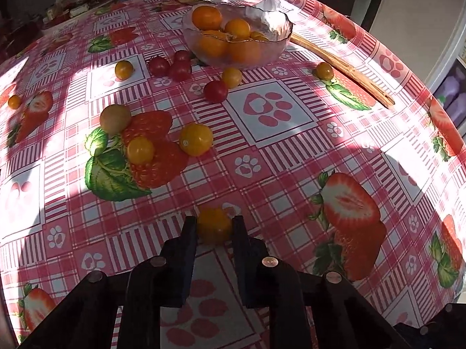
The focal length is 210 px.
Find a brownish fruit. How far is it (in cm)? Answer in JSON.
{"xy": [115, 119], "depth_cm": 14.9}
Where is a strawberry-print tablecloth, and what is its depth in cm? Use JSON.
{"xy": [280, 174], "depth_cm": 14.8}
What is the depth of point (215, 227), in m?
0.11
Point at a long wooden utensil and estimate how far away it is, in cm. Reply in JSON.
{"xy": [344, 68], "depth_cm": 21.5}
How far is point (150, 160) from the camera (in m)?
0.14
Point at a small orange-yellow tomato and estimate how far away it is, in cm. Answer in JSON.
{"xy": [214, 228], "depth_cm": 11.0}
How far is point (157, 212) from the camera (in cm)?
13.2
